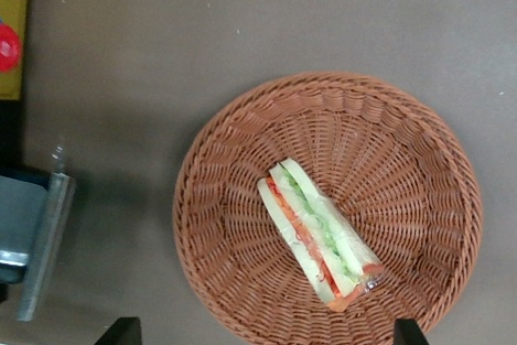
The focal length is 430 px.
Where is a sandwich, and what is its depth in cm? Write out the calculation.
Position in the image: (342, 269)
Endpoints: (292, 251), (340, 213)
Span in the image = sqrt((340 - 292)^2 + (251 - 213)^2) = 61 px
Physical span ≈ 5.3 cm
Distance = focal length * physical span / span in the image = 430 * 5.3 / 61 = 37.4 cm
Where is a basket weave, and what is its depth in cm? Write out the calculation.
Position in the image: (381, 154)
Endpoints: (173, 218), (481, 218)
Span in the image = 481 - 173 = 308 px
Physical span ≈ 29.0 cm
Distance = focal length * physical span / span in the image = 430 * 29.0 / 308 = 40.5 cm
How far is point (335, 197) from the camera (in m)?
0.435
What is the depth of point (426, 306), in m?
0.425
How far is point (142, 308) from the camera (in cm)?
50.5
